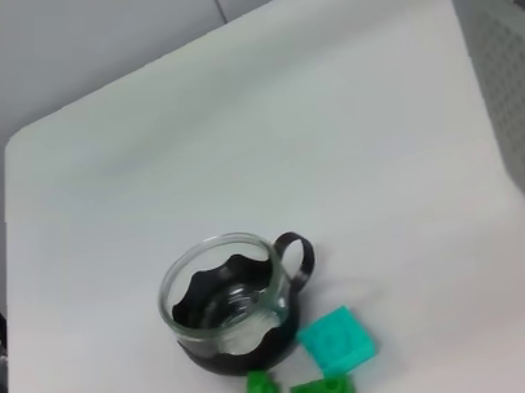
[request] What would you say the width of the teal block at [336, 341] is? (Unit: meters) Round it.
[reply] ~0.03 meters
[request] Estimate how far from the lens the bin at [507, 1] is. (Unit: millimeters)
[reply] ~337 millimeters
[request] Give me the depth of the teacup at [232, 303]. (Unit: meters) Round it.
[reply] ~0.47 meters
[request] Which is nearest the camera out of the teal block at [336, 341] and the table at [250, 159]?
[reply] the teal block
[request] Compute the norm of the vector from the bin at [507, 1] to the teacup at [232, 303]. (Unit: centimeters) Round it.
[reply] ~23 centimeters
